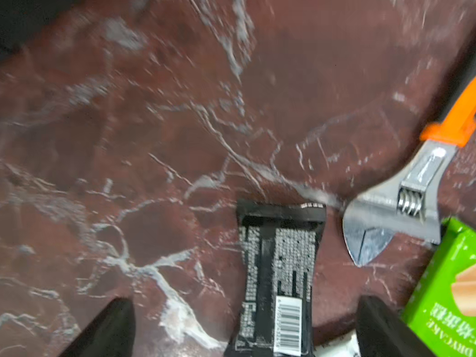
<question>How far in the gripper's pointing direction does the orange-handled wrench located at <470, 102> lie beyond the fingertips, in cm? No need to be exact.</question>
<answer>11</answer>
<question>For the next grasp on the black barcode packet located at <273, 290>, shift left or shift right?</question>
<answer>right</answer>
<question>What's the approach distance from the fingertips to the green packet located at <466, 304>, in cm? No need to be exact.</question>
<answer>5</answer>
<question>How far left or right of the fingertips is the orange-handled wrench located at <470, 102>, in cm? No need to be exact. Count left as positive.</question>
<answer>-14</answer>
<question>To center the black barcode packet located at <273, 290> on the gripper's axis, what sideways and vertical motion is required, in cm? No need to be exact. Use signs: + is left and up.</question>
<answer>-2, -6</answer>
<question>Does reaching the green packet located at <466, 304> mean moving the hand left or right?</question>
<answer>right</answer>
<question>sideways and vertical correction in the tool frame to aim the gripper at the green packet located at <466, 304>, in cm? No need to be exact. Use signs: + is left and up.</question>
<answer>-12, -7</answer>
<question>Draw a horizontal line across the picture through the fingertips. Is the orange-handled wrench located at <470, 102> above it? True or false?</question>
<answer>true</answer>
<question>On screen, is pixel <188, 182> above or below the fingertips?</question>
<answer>above</answer>
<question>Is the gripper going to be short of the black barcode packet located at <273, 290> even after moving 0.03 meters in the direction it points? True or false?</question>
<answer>true</answer>
